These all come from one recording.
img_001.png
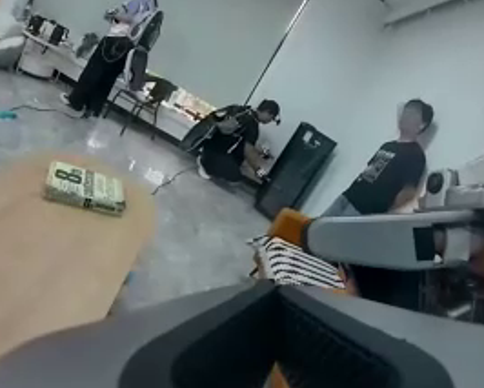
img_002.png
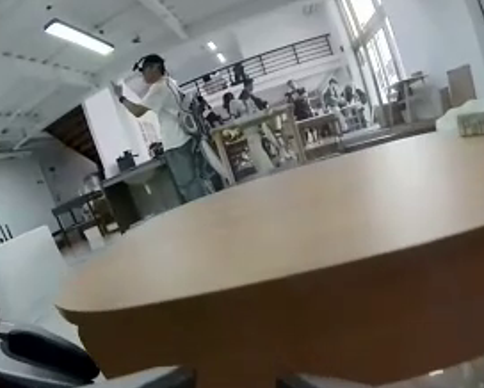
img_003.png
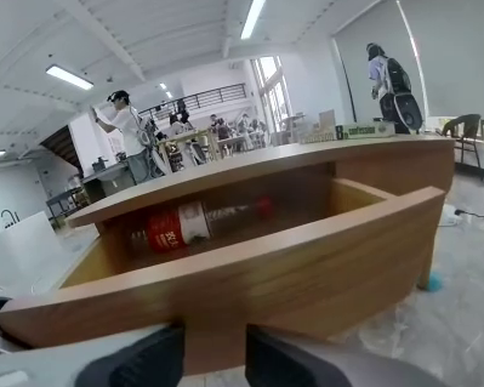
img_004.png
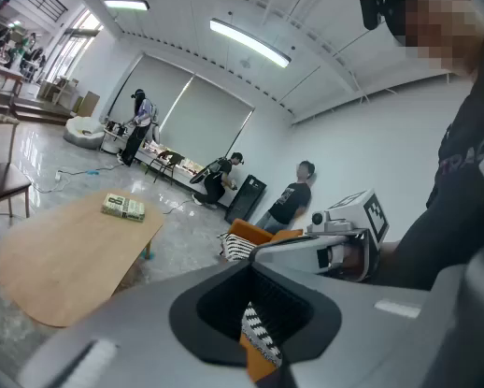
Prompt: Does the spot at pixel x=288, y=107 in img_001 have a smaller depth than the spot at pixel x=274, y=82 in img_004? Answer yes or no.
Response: No

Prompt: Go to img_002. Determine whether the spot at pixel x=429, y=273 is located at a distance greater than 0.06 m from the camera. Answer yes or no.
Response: Yes

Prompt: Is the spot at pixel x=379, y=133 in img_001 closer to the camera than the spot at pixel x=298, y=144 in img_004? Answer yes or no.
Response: Yes

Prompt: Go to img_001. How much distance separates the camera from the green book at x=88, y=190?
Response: 0.85 m

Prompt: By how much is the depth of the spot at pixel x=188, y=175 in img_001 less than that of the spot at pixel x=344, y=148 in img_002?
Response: 1.31 m

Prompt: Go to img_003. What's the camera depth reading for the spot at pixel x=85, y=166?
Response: 4.01 m

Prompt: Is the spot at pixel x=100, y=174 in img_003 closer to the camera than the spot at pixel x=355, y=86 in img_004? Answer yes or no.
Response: No

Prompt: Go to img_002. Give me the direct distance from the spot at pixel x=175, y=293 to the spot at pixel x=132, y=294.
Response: 0.04 m

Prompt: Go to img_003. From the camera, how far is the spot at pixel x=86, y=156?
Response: 3.99 m

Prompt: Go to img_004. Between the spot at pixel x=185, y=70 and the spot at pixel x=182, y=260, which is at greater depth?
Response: The spot at pixel x=185, y=70

